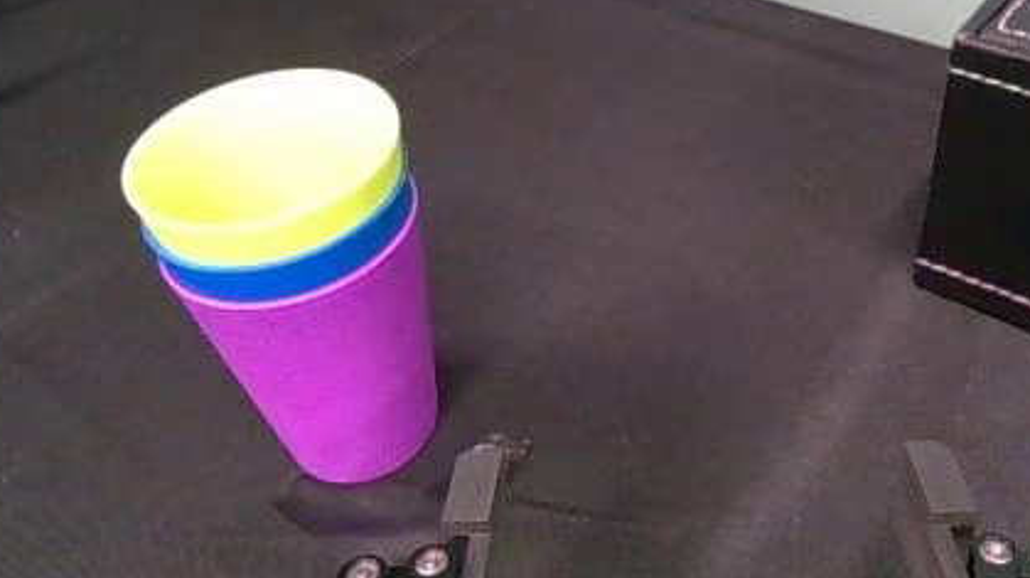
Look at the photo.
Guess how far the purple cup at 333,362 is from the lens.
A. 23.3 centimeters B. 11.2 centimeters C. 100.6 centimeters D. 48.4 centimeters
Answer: A
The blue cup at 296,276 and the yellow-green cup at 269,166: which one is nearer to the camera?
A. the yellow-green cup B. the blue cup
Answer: B
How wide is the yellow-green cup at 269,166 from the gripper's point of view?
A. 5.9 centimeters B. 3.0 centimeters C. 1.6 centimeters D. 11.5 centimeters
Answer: A
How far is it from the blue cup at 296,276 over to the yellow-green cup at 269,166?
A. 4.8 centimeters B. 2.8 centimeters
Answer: A
